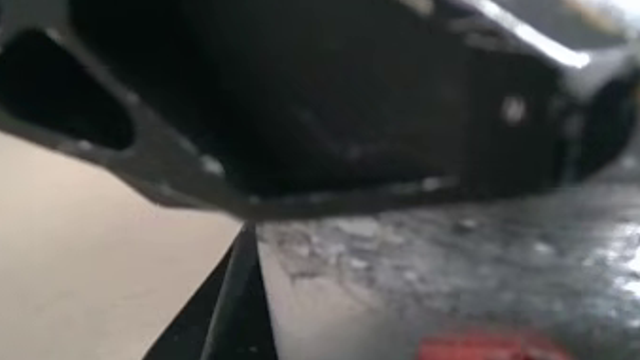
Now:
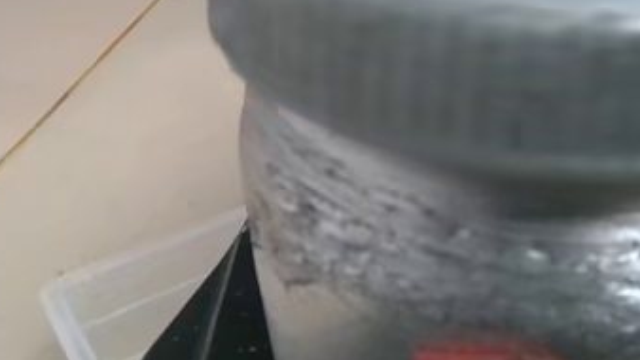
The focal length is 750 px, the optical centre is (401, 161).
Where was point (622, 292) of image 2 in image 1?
moved
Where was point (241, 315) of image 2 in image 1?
on the gripper
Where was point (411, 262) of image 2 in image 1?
moved
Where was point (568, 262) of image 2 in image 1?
moved
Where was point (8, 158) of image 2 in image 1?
out of view
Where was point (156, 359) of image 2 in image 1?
on the gripper
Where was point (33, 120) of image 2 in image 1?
out of view
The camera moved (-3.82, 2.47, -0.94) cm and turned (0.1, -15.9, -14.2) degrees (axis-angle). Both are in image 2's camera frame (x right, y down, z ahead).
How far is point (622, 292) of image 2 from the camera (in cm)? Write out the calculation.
Match in image 1: it moved, so can't triangulate
Estimated depth ≈ 5.5 cm
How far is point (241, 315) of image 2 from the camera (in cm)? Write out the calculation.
Match in image 1: it moves with the camera, so can't triangulate
Estimated depth ≈ 6.8 cm
